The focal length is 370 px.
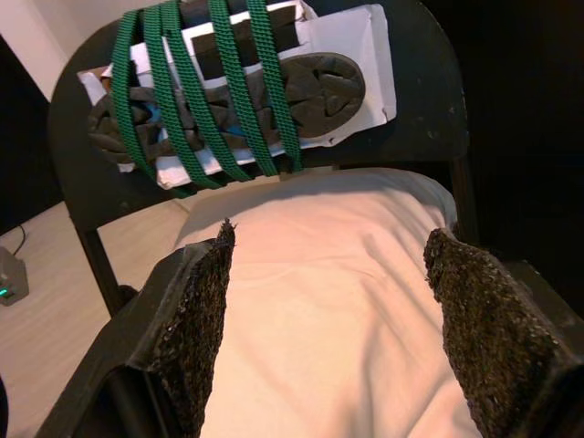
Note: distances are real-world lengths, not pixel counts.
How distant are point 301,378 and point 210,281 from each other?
17.2 centimetres

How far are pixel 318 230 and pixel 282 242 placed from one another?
0.111 feet

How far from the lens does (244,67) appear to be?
1.013ft

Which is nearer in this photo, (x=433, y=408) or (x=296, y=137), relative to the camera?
(x=433, y=408)

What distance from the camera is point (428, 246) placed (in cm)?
11.0

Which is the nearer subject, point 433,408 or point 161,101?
point 433,408

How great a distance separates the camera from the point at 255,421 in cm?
21.8

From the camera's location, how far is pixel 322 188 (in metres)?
0.397

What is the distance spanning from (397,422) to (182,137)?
271mm

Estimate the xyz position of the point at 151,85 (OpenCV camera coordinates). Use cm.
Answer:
(-12.2, -11.1, 31.9)

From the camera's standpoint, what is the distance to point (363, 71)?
1.002 ft

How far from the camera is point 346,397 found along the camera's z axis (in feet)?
0.729

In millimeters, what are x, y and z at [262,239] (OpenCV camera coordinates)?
(-27, 24, 340)

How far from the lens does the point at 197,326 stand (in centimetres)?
7.6

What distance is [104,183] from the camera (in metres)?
0.376

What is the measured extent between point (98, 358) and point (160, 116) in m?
0.299

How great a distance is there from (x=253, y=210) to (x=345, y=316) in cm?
17.0

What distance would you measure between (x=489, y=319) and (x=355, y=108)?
249 millimetres

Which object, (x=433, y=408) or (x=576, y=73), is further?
(x=576, y=73)

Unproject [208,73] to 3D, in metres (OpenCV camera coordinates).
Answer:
(-0.071, -0.119, 0.312)

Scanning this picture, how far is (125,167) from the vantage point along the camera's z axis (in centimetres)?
36.3
